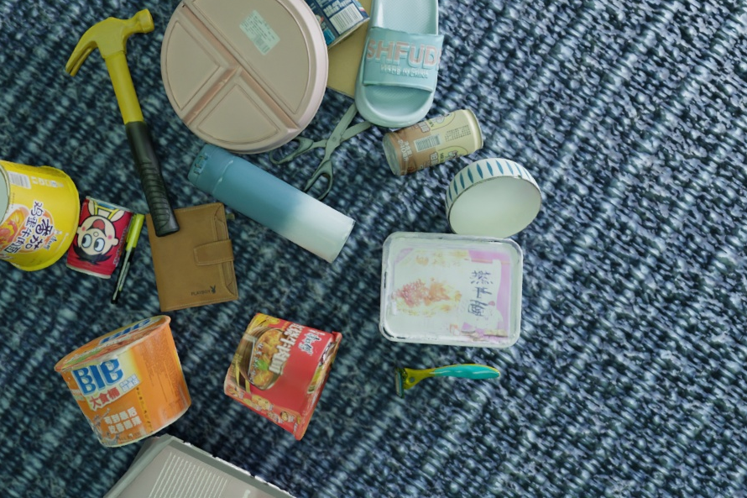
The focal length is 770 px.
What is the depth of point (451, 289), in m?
0.947
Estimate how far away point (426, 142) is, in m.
0.959
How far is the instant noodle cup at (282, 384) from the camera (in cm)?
94.7
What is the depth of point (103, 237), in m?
0.957
